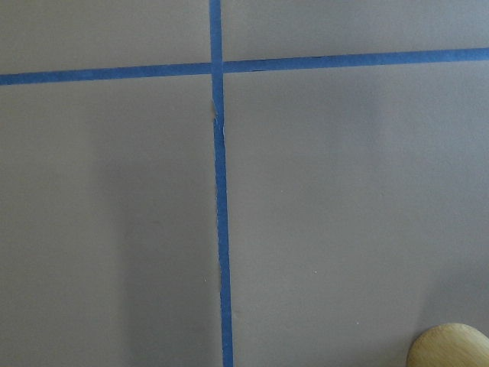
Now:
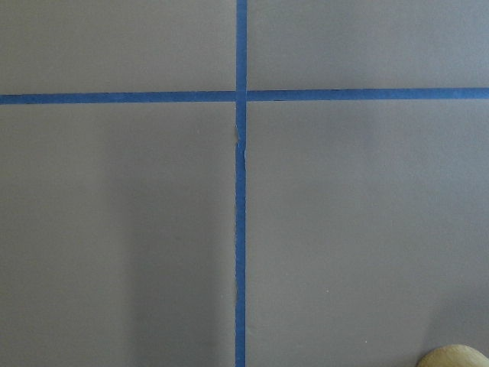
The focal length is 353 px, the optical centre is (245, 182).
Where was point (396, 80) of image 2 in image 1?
[383, 44]
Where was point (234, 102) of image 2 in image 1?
[209, 75]
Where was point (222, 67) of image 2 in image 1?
[195, 37]
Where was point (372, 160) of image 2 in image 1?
[359, 131]
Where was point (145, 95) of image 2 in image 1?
[115, 71]
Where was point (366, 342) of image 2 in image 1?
[357, 323]
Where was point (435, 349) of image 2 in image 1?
[430, 328]
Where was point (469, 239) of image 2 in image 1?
[464, 212]
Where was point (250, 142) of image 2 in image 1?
[229, 117]
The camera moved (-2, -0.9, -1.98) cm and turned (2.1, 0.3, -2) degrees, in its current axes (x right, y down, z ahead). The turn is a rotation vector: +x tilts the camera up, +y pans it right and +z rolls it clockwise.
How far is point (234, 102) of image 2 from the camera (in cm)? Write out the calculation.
In image 1: (209, 75)
Lens distortion: small
Without the rotation = (209, 75) rotated by (-2.1, -0.3, 2) degrees = (211, 88)
Disparity in x = 211 - 234 = -23 px
Pixels from centre = 211 - 245 = -34 px
Depth = (focal length × move right - pixels from centre × move ahead) / disparity = (353 × (-2) - (-34) × (-1.98)) / (-23) = (-706 - 67.32) / (-23) = -773.32 / (-23) = 33.6 cm
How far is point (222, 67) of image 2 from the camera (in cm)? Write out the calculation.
In image 1: (195, 37)
Lens distortion: small
Without the rotation = (195, 37) rotated by (-2.1, -0.3, 2) degrees = (199, 50)
Disparity in x = 199 - 222 = -23 px
Pixels from centre = 199 - 245 = -46 px
Depth = (focal length × move right - pixels from centre × move ahead) / disparity = (353 × (-2) - (-46) × (-1.98)) / (-23) = (-706 - 91.08) / (-23) = -797.08 / (-23) = 34.7 cm
